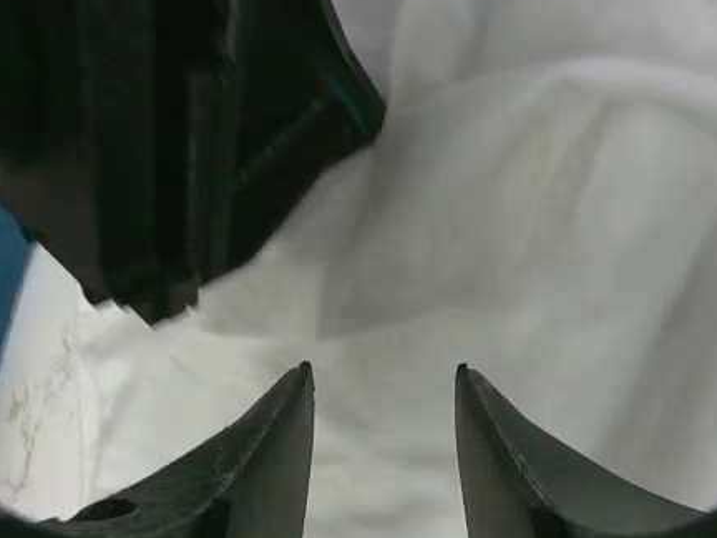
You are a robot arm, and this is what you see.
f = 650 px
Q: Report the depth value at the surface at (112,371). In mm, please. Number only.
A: 250
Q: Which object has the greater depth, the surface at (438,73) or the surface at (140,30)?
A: surface at (438,73)
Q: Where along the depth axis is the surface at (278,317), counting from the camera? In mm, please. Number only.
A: 211
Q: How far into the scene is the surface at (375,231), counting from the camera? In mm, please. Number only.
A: 193
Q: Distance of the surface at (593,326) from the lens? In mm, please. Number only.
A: 162
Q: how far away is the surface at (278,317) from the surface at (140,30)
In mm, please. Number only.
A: 132
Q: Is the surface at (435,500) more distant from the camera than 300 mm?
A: No
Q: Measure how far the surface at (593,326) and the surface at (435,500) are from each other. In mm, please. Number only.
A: 68
